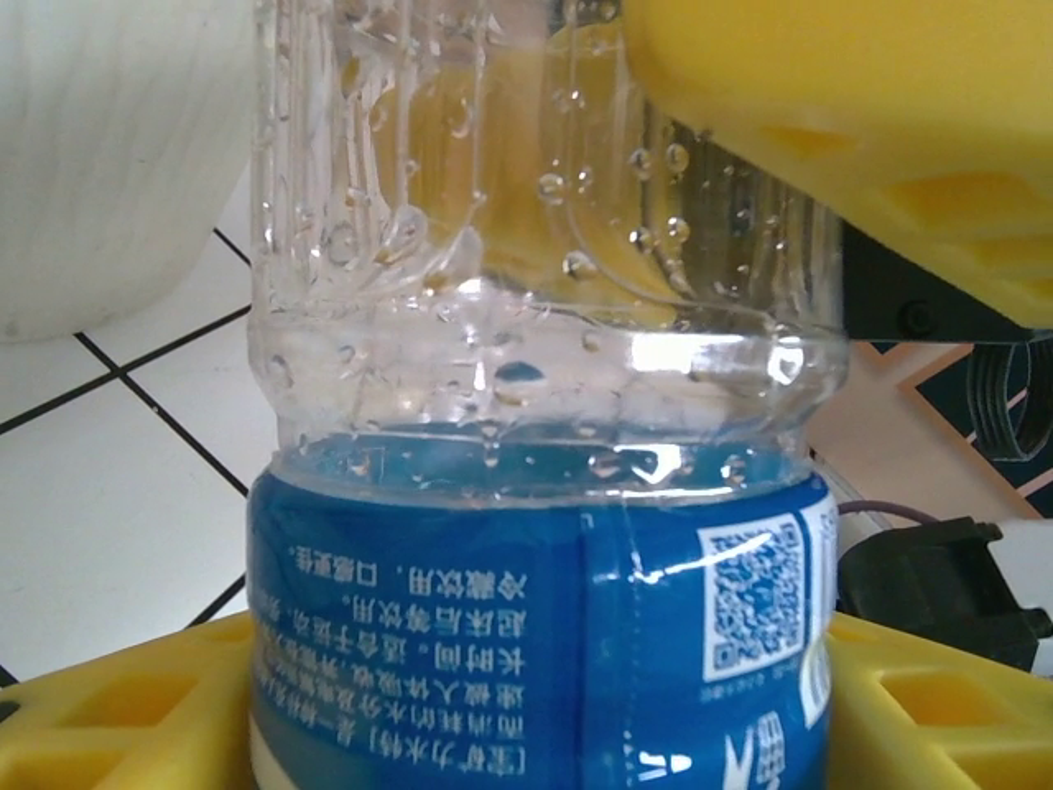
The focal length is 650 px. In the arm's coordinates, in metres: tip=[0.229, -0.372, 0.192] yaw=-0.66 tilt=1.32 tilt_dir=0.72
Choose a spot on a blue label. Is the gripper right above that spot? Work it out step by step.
Blue label: pixel (609, 645)
Spot straight below the gripper: (533, 635)
Offset right in the picture ≈ -0.019 m (as if seen from straight overhead; perspective puts the point's pixel right of the landing spot)
Offset up in the picture ≈ -0.021 m
Picture right, in the arm's axes = (cos(yaw), sin(yaw)) = (cos(-0.66), sin(-0.66)) = (0.790, -0.613)
Picture up, in the arm's axes = (-sin(yaw), cos(yaw)) = (0.613, 0.790)
Move = offset right × picture right + offset up × picture up = -0.019 × (0.790, -0.613) + (-0.021) × (0.613, 0.790) = (-0.028, -0.005) m
Goal = tip + move = (0.229, -0.372) + (-0.028, -0.005) = (0.201, -0.377) m
Length of the move = √((-0.028)² + (-0.005)²) = 0.028 m
Lined up (within 0.02 m)? 0.028 ≥ 0.02, so no
